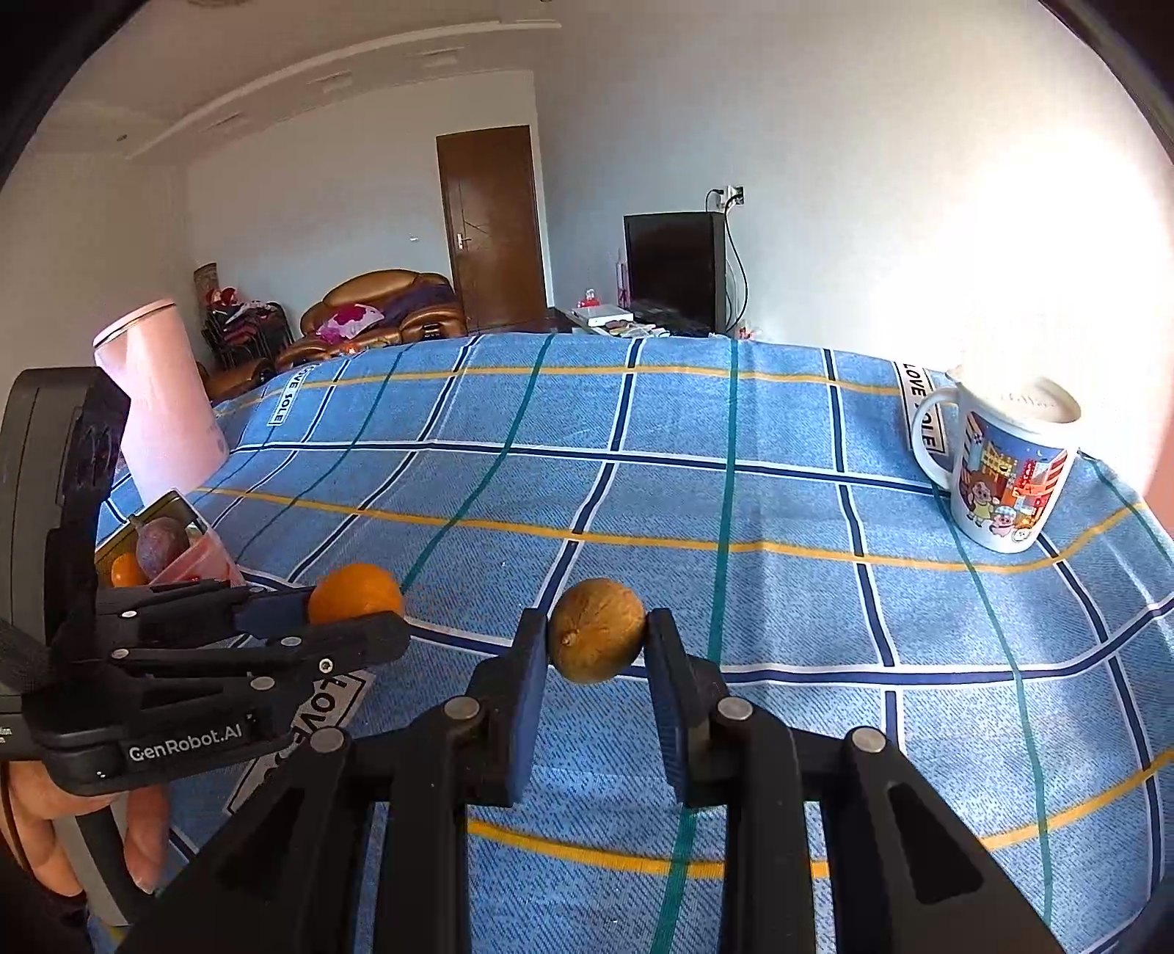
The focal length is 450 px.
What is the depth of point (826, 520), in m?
0.233
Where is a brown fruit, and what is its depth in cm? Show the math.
Location: (596, 621)
Endpoints: (585, 683), (606, 579)
Apparent size = sqrt((606 - 585)**2 + (683 - 579)**2) = 106 px
Actual size ~ 2.8 cm
Depth = focal length * actual size / apparent size = 450 * 2.8 / 106 = 11.9 cm
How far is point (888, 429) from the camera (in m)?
0.274
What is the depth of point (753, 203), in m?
1.228
